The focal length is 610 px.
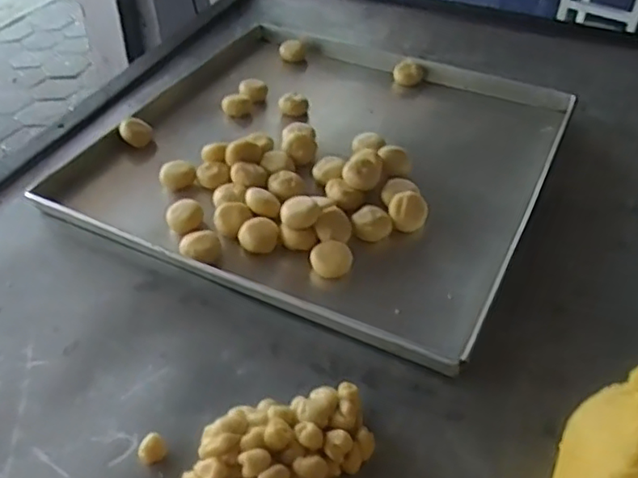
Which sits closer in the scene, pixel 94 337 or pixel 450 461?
pixel 450 461

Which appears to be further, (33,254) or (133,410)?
(33,254)

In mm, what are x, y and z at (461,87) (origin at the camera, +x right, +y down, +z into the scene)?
(205, -219, 894)

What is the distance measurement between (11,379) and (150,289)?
5.76 inches

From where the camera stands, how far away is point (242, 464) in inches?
17.55

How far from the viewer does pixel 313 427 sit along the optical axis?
18.43 inches

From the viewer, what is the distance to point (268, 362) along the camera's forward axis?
0.551 metres

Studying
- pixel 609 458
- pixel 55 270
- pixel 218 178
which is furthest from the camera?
pixel 218 178

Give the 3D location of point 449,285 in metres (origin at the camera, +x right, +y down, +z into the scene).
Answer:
(0.129, 0.046, 0.612)

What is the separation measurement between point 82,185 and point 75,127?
12.8 cm

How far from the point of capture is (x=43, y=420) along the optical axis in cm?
50.0

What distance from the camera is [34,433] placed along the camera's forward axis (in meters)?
0.491

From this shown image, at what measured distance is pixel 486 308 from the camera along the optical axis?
0.558m

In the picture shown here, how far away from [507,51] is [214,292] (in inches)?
25.96

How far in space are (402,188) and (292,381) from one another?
0.840ft

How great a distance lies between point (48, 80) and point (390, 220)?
7.143 ft

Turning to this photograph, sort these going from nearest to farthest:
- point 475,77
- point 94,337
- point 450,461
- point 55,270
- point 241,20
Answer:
point 450,461 → point 94,337 → point 55,270 → point 475,77 → point 241,20

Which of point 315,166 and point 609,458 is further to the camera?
point 315,166

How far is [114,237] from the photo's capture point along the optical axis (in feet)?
2.166

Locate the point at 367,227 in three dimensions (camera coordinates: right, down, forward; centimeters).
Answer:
(5.1, -1.2, 64.3)

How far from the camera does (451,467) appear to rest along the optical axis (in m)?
0.478

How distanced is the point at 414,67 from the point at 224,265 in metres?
0.447

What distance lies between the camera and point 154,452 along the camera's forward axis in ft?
1.543
